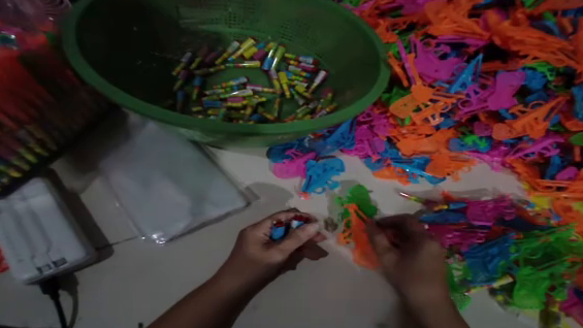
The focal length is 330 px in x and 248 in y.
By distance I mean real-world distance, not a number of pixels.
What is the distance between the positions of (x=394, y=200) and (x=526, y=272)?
7.18 inches

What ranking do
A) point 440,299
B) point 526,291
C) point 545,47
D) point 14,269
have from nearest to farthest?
point 440,299, point 14,269, point 526,291, point 545,47

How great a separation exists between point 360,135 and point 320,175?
0.098 metres

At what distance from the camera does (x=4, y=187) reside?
1.140 ft

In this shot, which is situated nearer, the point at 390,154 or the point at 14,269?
the point at 14,269

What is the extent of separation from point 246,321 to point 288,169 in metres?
0.243

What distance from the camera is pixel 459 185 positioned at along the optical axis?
0.463 m

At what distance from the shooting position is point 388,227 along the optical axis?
335 millimetres

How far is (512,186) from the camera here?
478 millimetres

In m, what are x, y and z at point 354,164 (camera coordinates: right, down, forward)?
(0.091, 0.002, 0.470)

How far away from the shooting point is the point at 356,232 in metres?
0.356

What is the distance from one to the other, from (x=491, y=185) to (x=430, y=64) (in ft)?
0.799

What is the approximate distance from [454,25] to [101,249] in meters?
0.554

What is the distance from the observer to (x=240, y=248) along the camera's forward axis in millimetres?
313

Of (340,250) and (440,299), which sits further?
(340,250)

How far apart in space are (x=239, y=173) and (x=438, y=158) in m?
0.288

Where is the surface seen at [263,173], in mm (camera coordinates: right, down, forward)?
(-37, 19, 444)

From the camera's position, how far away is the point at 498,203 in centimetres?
42.6

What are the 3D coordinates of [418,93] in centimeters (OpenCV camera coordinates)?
(16.4, -11.9, 43.5)

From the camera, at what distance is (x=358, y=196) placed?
1.396 feet

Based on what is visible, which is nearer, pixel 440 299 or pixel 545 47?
pixel 440 299

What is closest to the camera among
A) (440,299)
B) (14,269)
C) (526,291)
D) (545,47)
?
(440,299)

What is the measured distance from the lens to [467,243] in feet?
1.207
